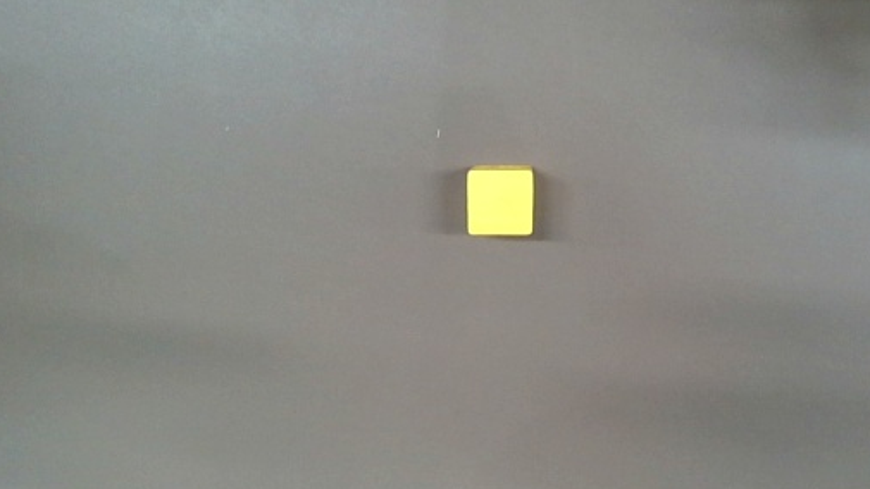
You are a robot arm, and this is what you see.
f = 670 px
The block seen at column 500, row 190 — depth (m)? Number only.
0.499
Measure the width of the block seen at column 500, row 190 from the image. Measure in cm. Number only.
4.9
